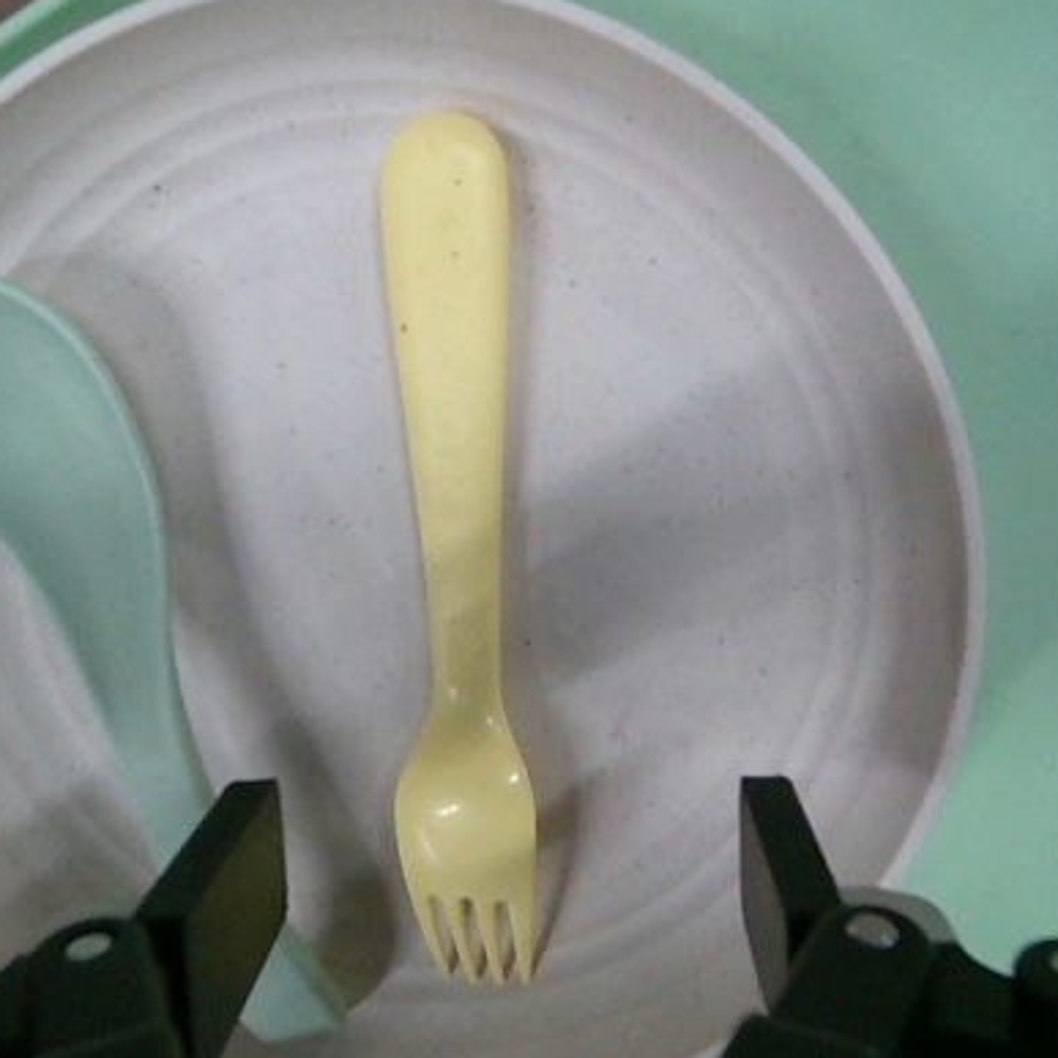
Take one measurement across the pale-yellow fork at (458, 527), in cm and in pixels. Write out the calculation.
Real size ≈ 15.7 cm
Opposite edges: (449, 110), (469, 979)
Apparent size = √((469 - 449)² + (979 - 110)²) = 869 px
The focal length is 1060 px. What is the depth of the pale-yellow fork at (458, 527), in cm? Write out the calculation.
Depth = focal length · real size / apparent size = 1060 · 15.7 / 869 = 19.2 cm
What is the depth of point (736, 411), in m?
0.18
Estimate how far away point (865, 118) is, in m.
0.18
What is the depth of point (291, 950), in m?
0.18
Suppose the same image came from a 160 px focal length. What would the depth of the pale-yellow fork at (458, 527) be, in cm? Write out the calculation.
Depth = focal length · real size / apparent size = 160 · 15.7 / 869 = 2.9 cm
